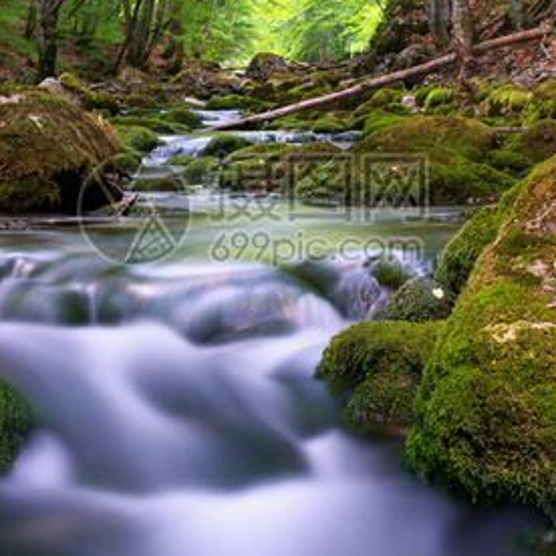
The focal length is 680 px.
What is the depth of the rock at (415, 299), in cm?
367.5
